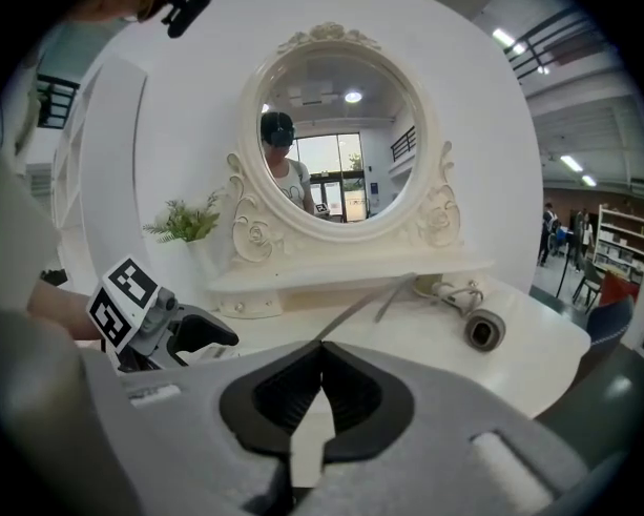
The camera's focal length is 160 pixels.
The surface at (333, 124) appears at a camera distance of 3897 millimetres.
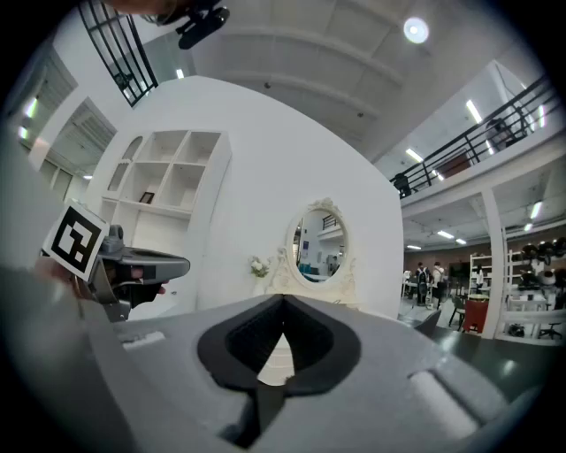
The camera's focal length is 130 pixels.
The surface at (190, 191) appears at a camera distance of 900 millimetres.
